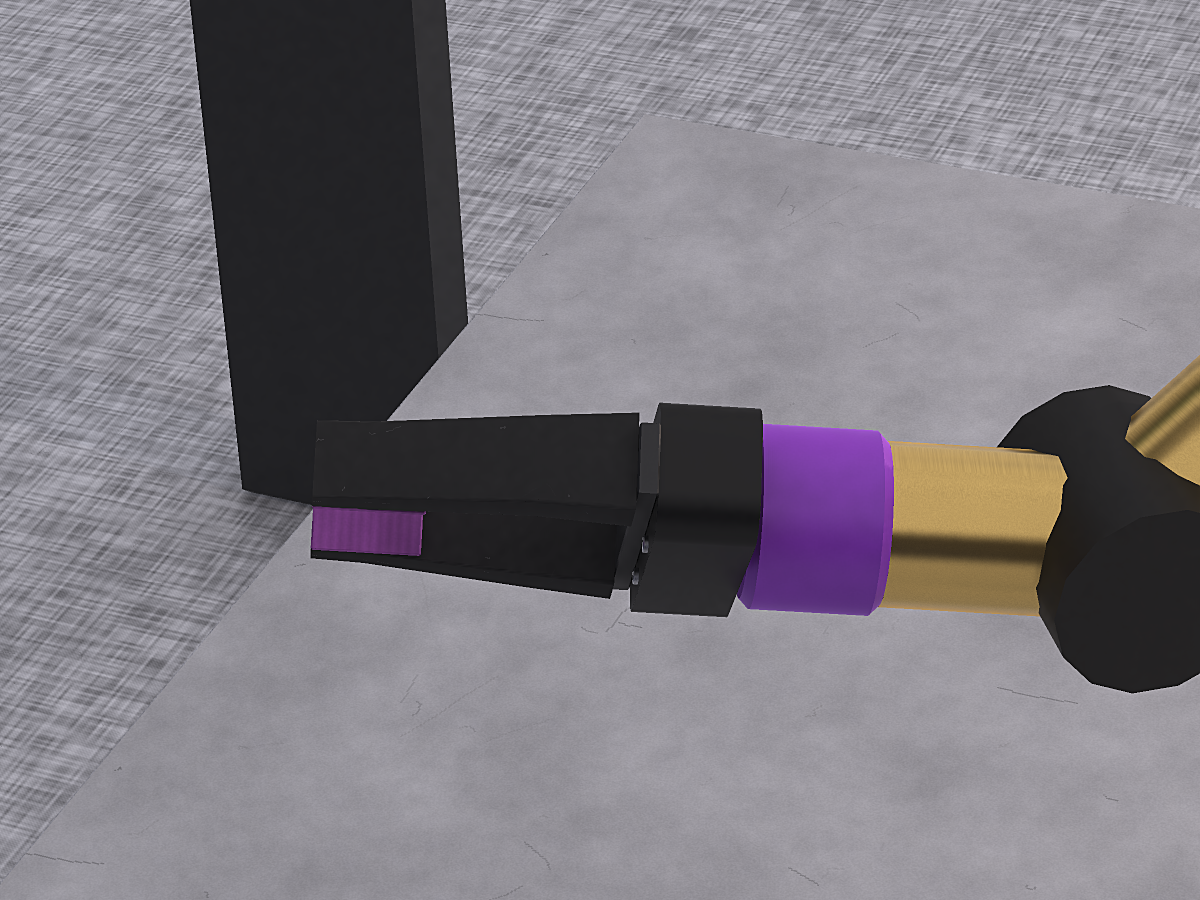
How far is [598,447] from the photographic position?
3.857 ft

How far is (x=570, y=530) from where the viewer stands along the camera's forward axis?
124.8 cm

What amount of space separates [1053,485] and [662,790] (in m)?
0.324

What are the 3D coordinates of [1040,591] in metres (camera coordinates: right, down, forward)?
(0.126, 0.040, 1.205)

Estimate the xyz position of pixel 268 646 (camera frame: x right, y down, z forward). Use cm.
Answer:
(-12.4, 7.4, 157.6)

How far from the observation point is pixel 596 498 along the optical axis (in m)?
1.171

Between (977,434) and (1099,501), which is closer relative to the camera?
(1099,501)

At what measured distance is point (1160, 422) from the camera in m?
1.212

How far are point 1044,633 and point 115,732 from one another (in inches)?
45.85

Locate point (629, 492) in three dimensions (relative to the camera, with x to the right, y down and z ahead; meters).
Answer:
(0.008, 0.012, 1.171)

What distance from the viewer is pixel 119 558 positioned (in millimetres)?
2782

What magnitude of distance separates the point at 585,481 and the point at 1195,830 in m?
0.378

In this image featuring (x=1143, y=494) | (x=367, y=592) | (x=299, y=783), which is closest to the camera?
(x=1143, y=494)

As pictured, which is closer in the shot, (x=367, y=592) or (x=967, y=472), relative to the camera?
(x=967, y=472)

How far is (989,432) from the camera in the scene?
167.6cm

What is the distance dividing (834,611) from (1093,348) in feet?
1.750

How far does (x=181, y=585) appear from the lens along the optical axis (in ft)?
9.034

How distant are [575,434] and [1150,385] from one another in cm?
57.1

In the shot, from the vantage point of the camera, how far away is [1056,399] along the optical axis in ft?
4.059

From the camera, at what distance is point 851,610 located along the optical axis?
3.985 feet

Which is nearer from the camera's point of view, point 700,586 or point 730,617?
point 700,586

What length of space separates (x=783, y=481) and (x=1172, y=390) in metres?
0.118

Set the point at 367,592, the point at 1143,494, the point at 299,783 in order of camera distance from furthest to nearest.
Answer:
the point at 367,592, the point at 299,783, the point at 1143,494
